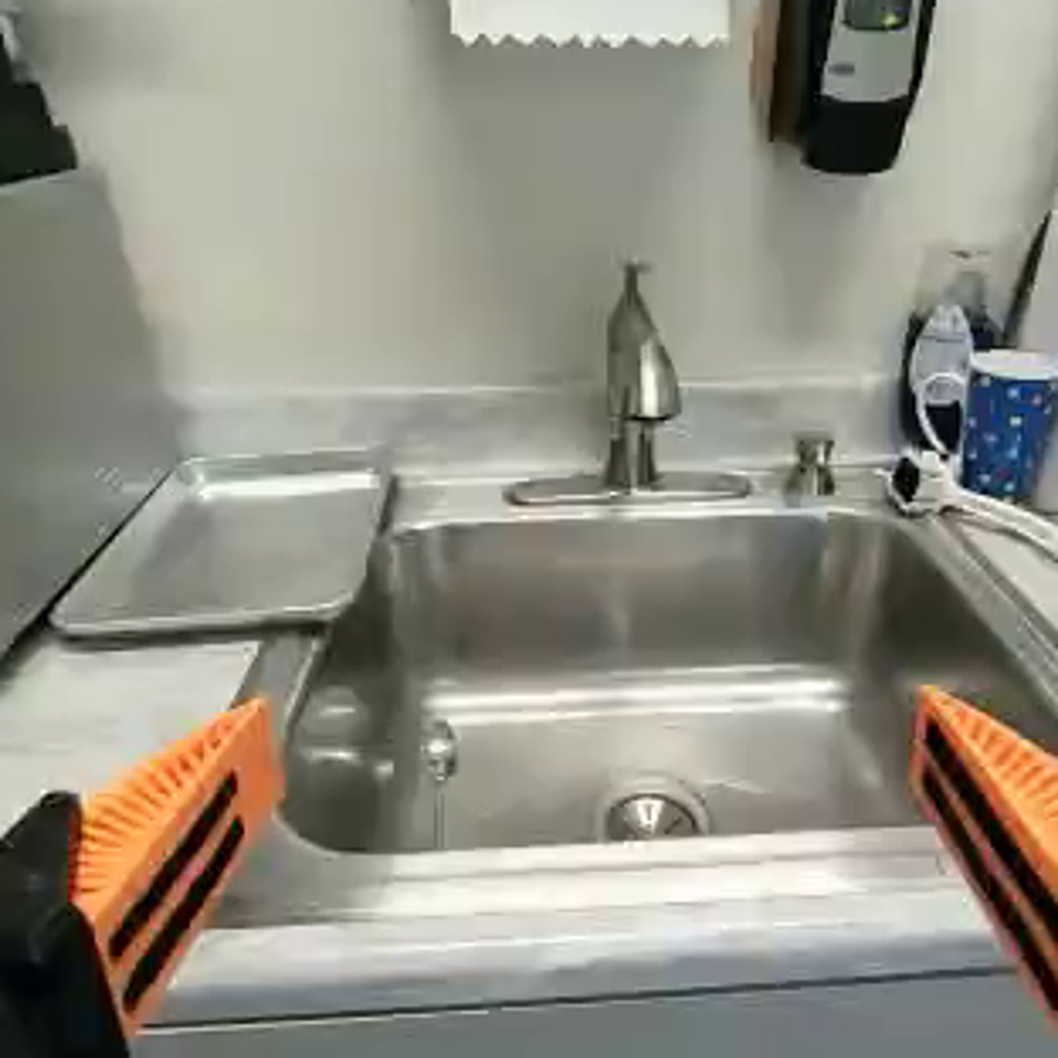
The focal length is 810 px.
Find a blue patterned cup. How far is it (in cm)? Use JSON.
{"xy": [1005, 418], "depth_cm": 77.0}
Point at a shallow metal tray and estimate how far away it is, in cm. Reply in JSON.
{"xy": [228, 540], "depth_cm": 75.2}
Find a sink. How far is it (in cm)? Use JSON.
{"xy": [656, 662], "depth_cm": 87.7}
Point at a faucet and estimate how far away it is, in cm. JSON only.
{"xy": [642, 384], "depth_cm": 61.4}
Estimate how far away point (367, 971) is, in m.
0.41
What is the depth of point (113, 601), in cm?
65.9
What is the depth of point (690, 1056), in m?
0.45
